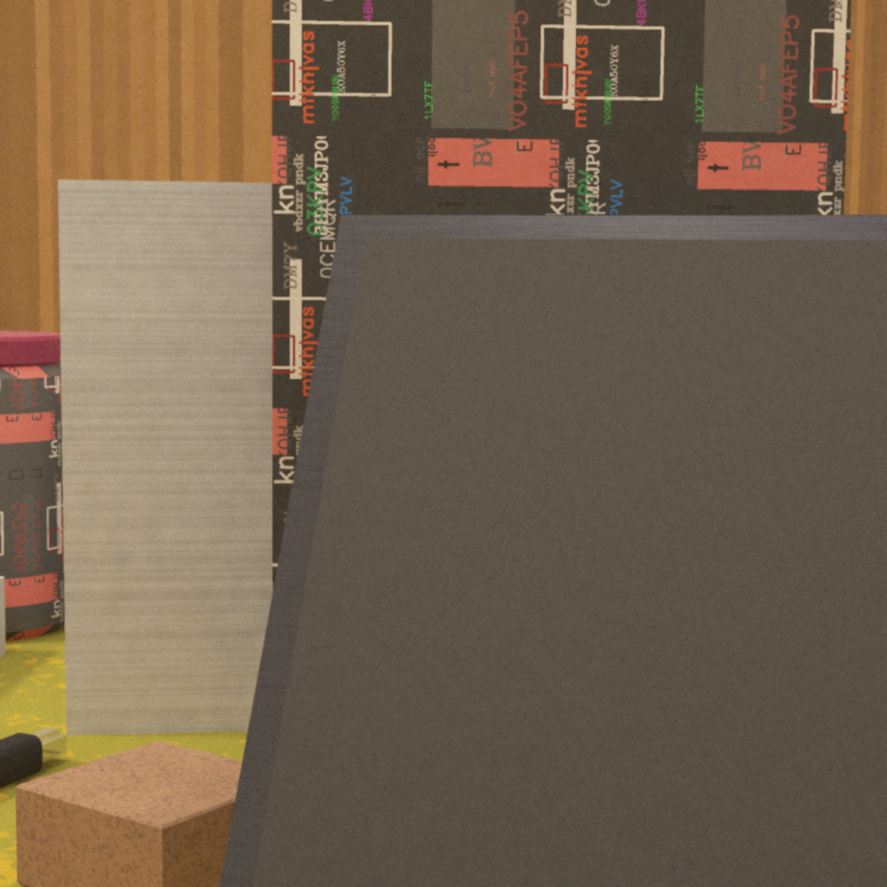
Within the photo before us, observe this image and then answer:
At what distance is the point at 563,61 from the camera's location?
0.572 meters

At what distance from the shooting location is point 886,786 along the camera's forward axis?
1.279 feet

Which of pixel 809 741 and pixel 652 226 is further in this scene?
pixel 652 226

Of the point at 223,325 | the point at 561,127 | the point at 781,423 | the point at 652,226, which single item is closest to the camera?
the point at 781,423

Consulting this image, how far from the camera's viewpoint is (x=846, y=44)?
0.576 meters

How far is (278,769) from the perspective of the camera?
1.396 ft

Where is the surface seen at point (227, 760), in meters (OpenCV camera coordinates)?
(-0.069, 0.101, 0.525)

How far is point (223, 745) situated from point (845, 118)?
0.333m

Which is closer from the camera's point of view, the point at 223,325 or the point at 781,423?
the point at 781,423

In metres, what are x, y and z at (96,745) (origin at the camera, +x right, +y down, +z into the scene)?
(-0.136, 0.118, 0.648)

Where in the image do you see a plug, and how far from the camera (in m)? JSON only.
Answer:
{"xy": [28, 753], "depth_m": 0.603}

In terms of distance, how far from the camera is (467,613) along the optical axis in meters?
0.431

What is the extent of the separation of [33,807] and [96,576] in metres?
0.171

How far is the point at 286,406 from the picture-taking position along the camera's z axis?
0.581m

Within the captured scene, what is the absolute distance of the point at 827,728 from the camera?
398 millimetres

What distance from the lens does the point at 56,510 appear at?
32.71 inches

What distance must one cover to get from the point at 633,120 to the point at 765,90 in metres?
0.047

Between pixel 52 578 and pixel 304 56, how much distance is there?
0.364 meters
